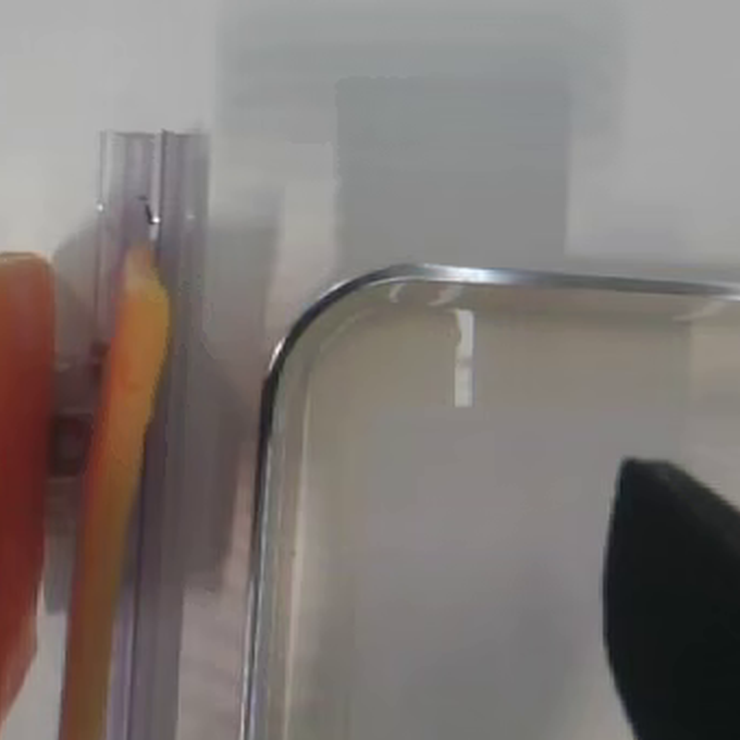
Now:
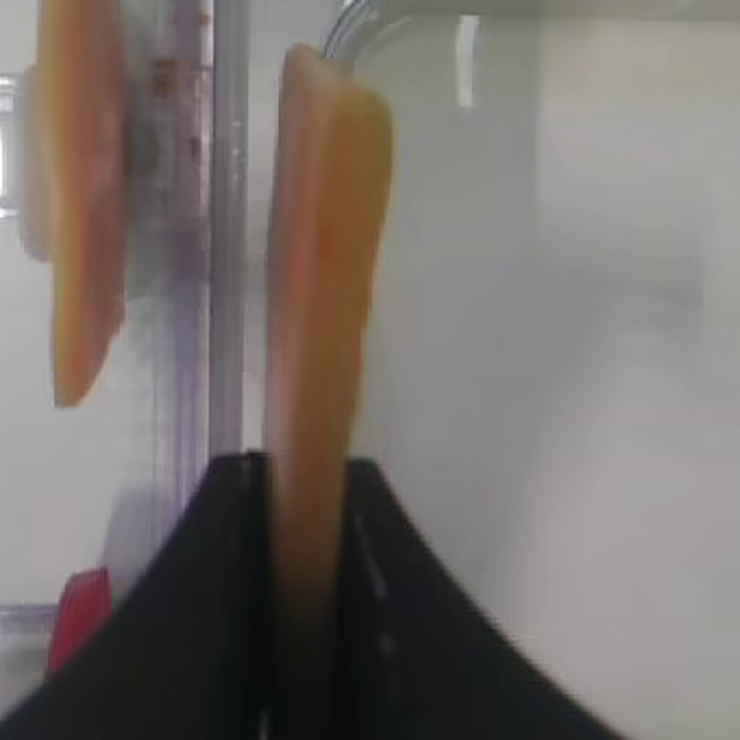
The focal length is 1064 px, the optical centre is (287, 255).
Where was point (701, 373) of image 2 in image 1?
hidden
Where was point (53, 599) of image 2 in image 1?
out of view
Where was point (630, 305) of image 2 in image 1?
hidden
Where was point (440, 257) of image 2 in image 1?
[408, 571]
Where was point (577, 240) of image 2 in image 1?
[565, 558]
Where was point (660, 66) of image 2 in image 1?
[660, 368]
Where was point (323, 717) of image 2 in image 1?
on the gripper
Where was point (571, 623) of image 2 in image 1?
out of view
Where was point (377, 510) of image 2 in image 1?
on the gripper
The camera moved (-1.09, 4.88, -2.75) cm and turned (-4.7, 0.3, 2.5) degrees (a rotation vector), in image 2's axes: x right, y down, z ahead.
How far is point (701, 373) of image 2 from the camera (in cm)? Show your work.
In image 1: hidden, so can't triangulate
Depth by eye ≈ 28.0 cm
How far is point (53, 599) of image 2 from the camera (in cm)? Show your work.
In image 1: out of view, so can't triangulate
Depth by eye ≈ 27.8 cm
